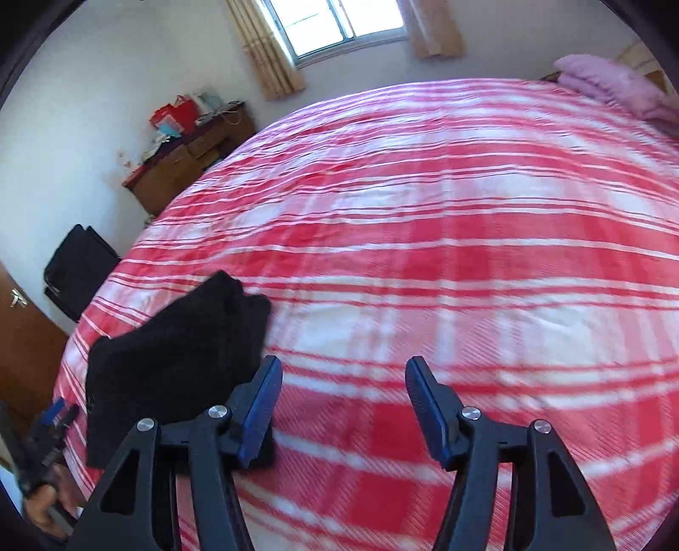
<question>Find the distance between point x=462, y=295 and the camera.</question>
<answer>Approximately 0.159 m.</answer>
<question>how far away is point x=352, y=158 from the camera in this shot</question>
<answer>Maybe 0.359 m.</answer>
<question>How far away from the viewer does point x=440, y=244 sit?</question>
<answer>The depth is 0.193 m.</answer>
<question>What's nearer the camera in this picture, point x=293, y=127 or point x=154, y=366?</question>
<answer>Point x=154, y=366.</answer>
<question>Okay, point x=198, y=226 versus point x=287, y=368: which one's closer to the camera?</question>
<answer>Going with point x=287, y=368.</answer>
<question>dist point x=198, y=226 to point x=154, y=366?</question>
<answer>roughly 0.316 m</answer>
